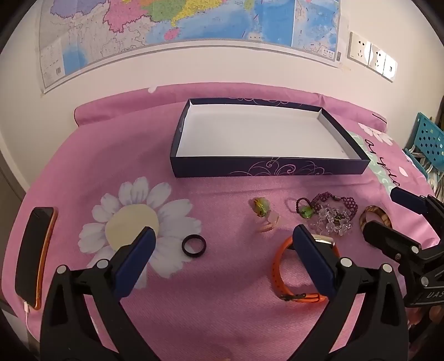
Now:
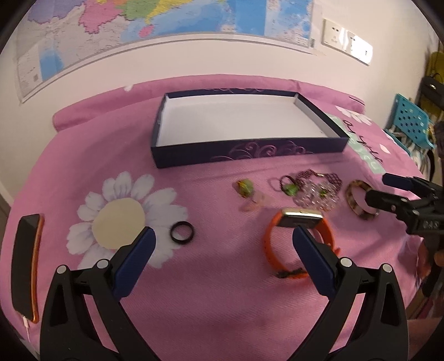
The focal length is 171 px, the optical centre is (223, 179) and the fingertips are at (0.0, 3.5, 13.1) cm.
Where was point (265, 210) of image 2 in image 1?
[278, 231]
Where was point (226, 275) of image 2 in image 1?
[231, 292]
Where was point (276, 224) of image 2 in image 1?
[288, 247]
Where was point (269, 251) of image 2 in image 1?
[276, 273]
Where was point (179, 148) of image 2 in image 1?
[198, 160]
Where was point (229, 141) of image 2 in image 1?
[250, 157]
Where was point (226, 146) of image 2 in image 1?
[246, 162]
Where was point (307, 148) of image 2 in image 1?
[327, 169]
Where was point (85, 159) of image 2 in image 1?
[103, 159]
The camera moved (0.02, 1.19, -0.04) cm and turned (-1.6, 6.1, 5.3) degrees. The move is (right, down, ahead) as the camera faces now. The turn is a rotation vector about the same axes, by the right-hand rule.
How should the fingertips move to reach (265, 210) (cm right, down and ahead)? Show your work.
In image 1: (278, 231)
Lens distortion: too large to triangulate
Estimated depth ≈ 16.2 cm
Right of the camera ≈ 4.1 cm
Down from the camera ≈ 3.1 cm
Offset = (right, down, depth) − fingertips = (4.1, 3.1, 16.2) − (0.0, 3.5, 13.1) = (4.1, -0.4, 3.1) cm
Between the fingers? no
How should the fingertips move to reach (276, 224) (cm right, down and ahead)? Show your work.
In image 1: (288, 247)
Lens distortion: too large to triangulate
Estimated depth ≈ 14.6 cm
Right of the camera ≈ 4.8 cm
Down from the camera ≈ 4.2 cm
Offset = (right, down, depth) − fingertips = (4.8, 4.2, 14.6) − (0.0, 3.5, 13.1) = (4.8, 0.7, 1.5) cm
Between the fingers? maybe
